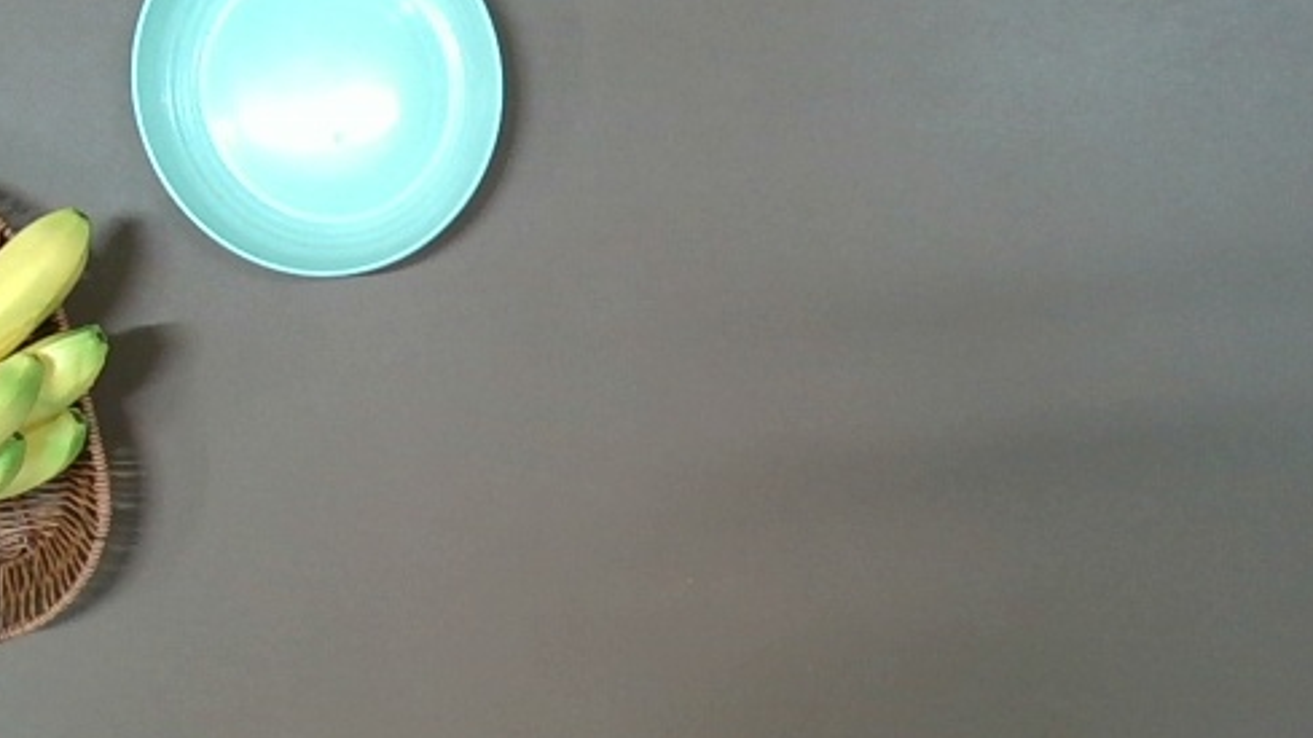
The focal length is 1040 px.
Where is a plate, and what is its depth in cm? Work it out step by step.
Position in the image: (315, 44)
Endpoints: (132, 80), (500, 80)
Span in the image = 500 − 132 = 368 px
Physical span ≈ 19.6 cm
Depth = focal length × physical span / span in the image = 1040 × 19.6 / 368 = 55.4 cm
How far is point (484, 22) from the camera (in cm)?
53.8
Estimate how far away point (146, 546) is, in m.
0.635
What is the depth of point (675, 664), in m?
0.641
